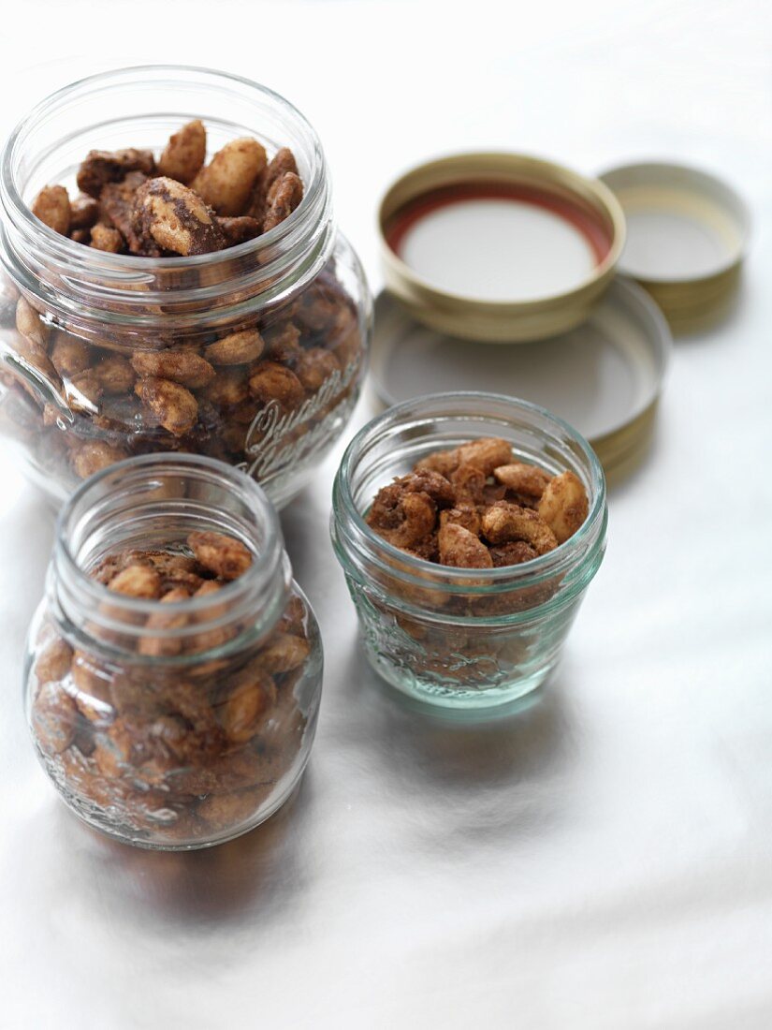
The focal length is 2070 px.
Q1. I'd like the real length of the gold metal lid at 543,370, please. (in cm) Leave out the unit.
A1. 9.6

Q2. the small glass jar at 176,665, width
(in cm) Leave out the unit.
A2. 7.3

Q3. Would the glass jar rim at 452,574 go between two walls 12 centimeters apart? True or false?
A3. True.

